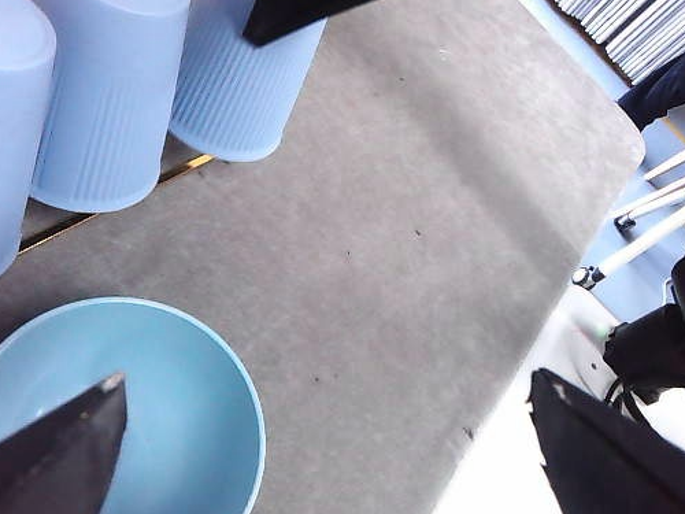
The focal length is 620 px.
Q: Is 10 cm more than the distance from the fingertips to the bowl at <244, 392>?
A: No
